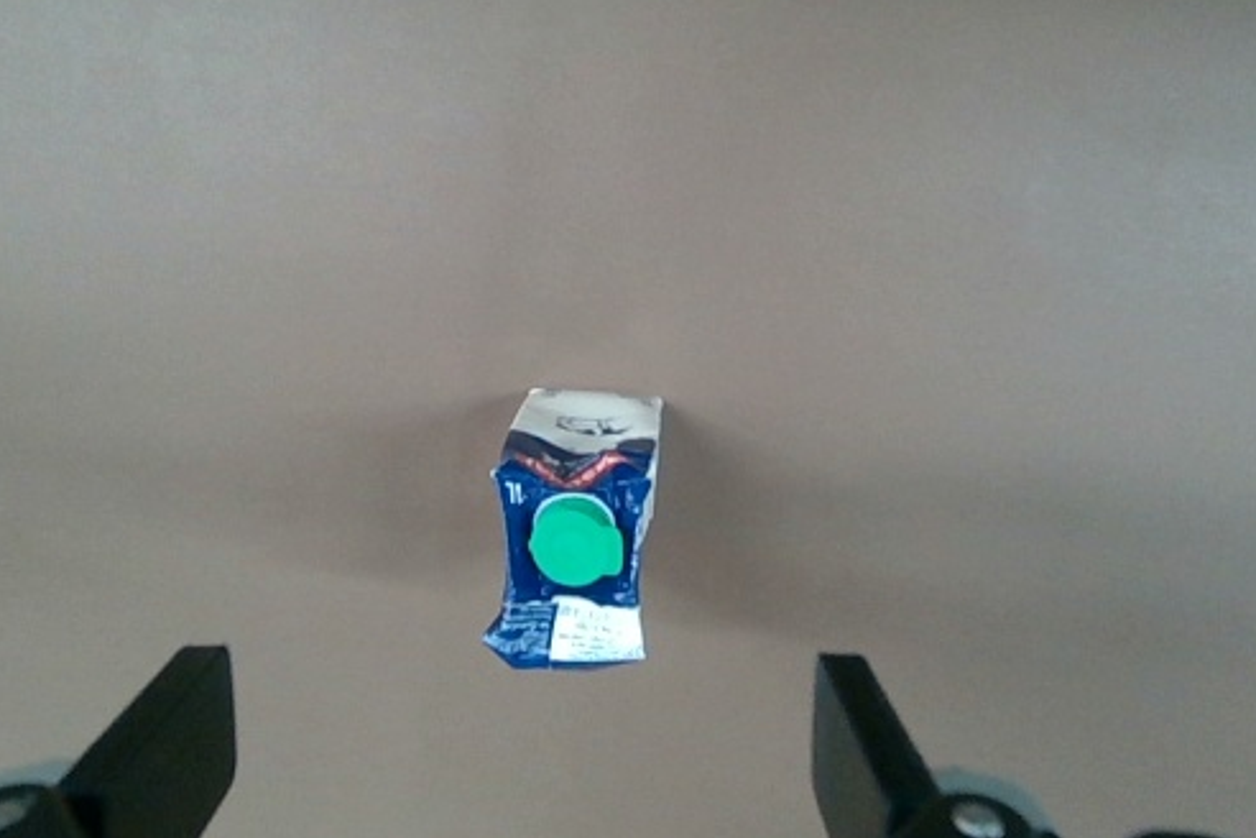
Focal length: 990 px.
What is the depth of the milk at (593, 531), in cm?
38.8
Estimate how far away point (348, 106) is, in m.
0.550
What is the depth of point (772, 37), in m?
0.533
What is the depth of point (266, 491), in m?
0.574
